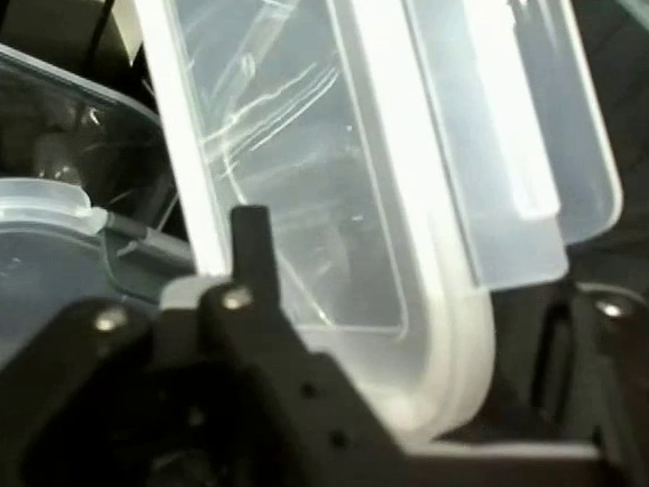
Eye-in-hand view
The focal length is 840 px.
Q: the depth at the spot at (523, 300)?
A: About 148 millimetres
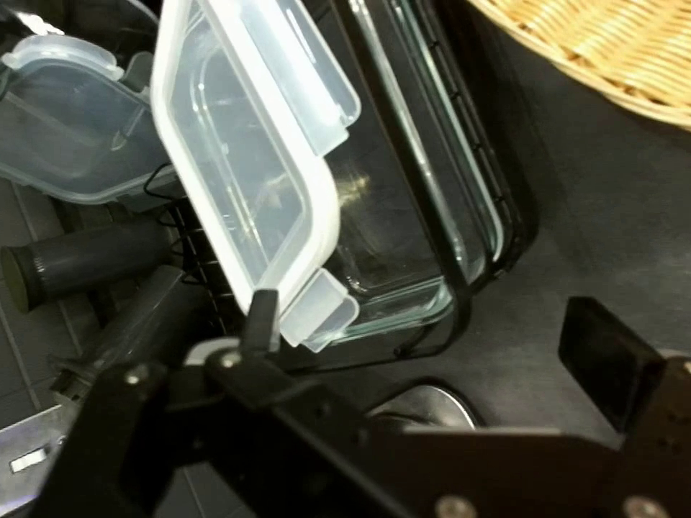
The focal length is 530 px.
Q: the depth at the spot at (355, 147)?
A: About 313 millimetres
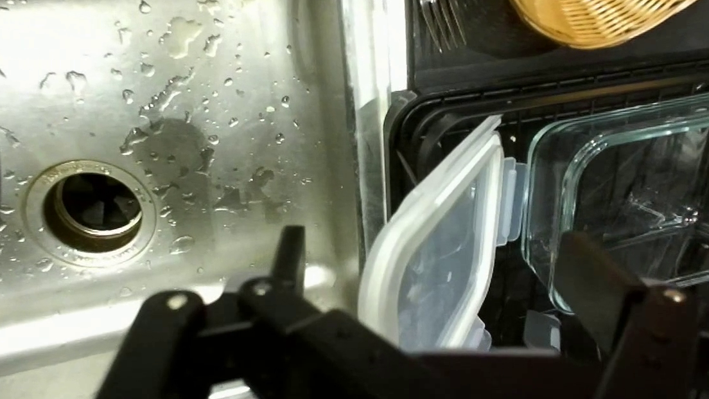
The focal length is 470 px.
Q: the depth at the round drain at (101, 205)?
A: About 474 millimetres
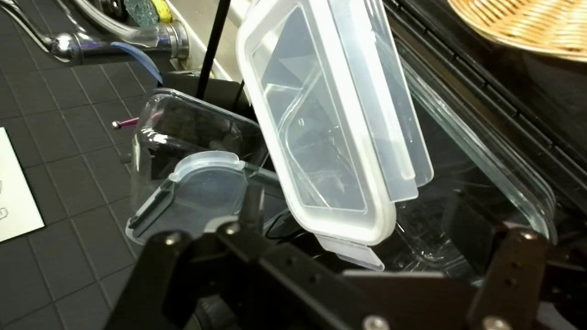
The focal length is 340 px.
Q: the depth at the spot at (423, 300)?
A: About 87 millimetres
